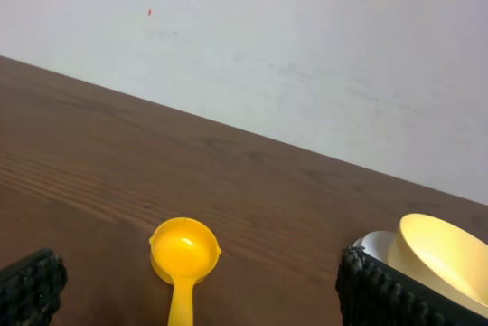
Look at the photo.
Looking at the gripper, is the scoop at pixel x=183, y=246 off to its left or its right?
Answer: left
gap between jaw tips and the bowl at pixel x=445, y=258?
Answer: 36.6 centimetres
